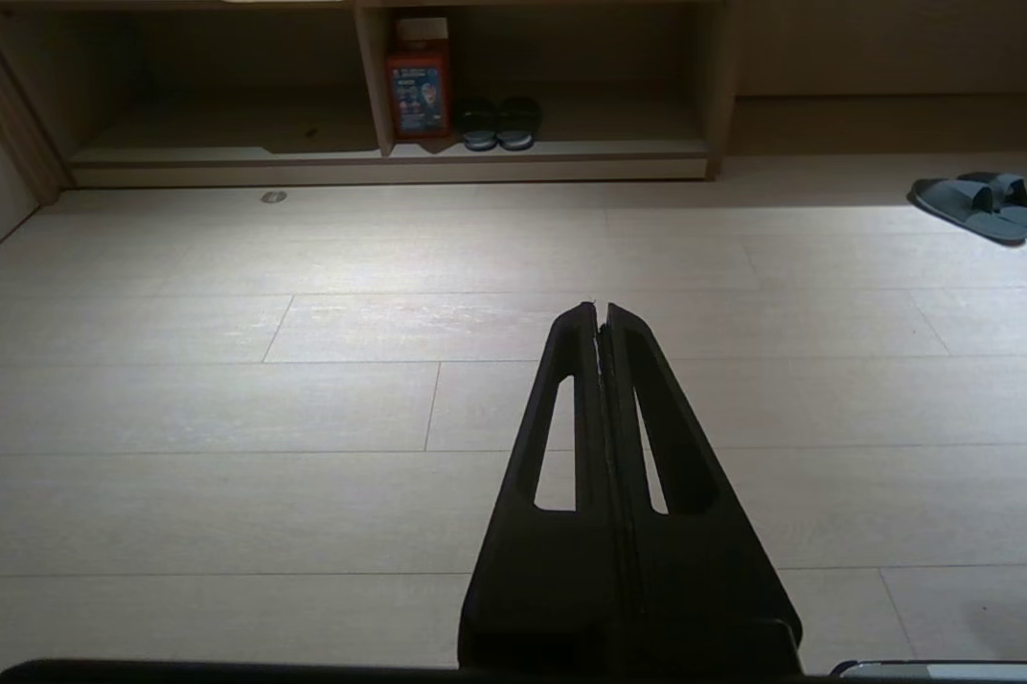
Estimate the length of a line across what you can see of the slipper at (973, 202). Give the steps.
Actual span ≈ 10.0 cm
Endpoints: (964, 226), (982, 183)
Span in pixels = sqrt((982 - 964)^2 + (226 - 183)^2) = 47 px
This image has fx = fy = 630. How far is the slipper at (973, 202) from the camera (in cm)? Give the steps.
Depth = focal length * actual span / span in pixels = 630 * 10.0 / 47 = 134.0 cm
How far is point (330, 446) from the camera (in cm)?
95.3
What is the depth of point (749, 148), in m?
1.693
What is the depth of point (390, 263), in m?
1.308
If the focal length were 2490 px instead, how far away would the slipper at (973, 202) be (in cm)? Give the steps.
Depth = focal length * actual span / span in pixels = 2490 * 10.0 / 47 = 529.8 cm
